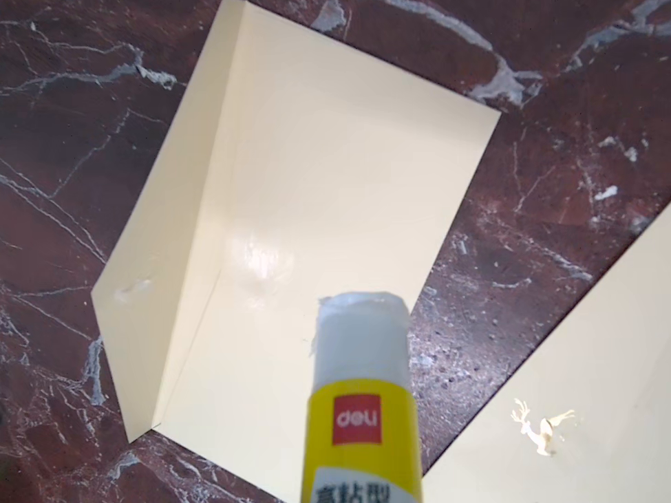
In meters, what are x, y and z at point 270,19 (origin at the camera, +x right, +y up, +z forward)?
(-0.026, 0.087, 0.196)

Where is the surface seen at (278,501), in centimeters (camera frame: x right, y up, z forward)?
(-3.3, -13.6, 26.3)

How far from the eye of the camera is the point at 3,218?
263mm

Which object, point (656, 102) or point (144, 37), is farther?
point (144, 37)

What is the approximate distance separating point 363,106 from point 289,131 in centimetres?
3.4

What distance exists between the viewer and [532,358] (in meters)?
0.199

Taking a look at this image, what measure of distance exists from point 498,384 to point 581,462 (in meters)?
0.051

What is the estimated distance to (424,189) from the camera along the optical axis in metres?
0.195

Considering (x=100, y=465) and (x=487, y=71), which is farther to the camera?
(x=100, y=465)

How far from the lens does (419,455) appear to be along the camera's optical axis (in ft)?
0.302

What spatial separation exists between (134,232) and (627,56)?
0.226m

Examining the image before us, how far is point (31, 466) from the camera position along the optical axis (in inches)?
12.40

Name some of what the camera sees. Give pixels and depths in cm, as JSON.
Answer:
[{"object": "yellow glue stick", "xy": [362, 420], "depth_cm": 9.0}]

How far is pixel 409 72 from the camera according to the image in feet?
0.610

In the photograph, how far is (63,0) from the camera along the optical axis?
22.0cm

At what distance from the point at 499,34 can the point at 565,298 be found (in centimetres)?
10.1

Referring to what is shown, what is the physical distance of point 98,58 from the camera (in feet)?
0.728

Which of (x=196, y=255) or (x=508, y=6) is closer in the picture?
(x=508, y=6)
